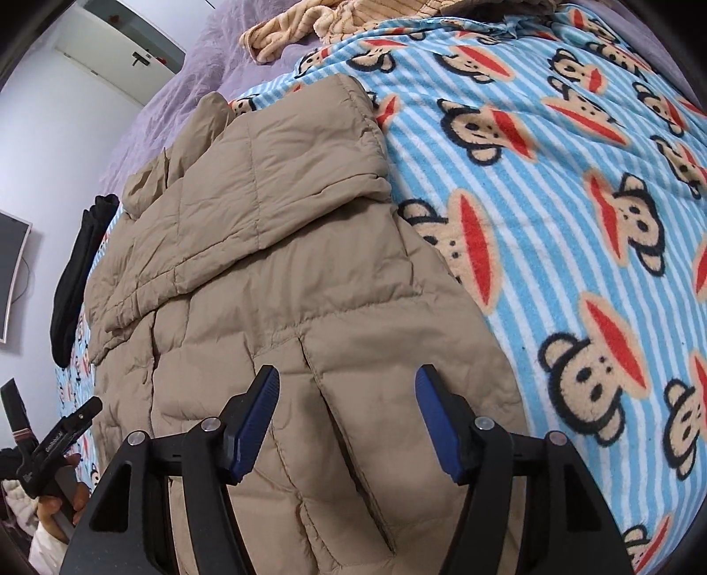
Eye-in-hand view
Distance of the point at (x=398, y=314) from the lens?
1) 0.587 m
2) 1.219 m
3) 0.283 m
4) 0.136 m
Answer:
4) 0.136 m
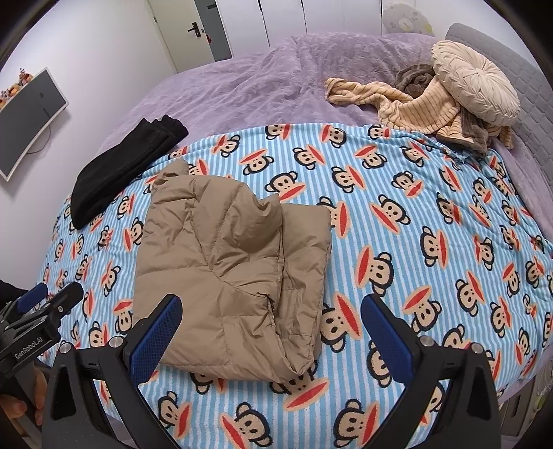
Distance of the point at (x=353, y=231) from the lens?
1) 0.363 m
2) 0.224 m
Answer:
1) 0.363 m
